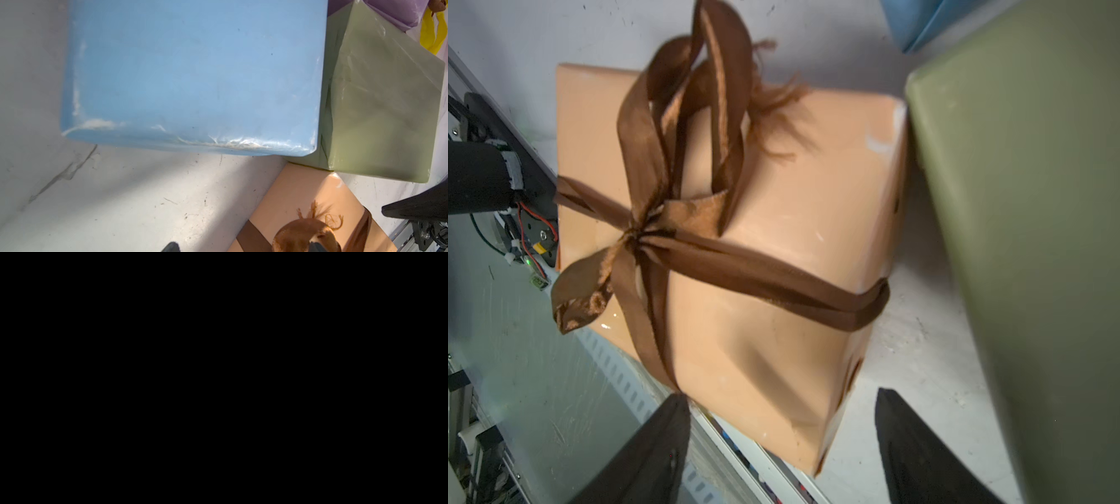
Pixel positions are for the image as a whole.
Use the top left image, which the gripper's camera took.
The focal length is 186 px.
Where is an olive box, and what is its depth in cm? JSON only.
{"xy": [382, 100], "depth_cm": 16.9}
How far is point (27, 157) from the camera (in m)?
0.121
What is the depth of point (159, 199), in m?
0.155
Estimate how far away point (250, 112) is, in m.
0.100
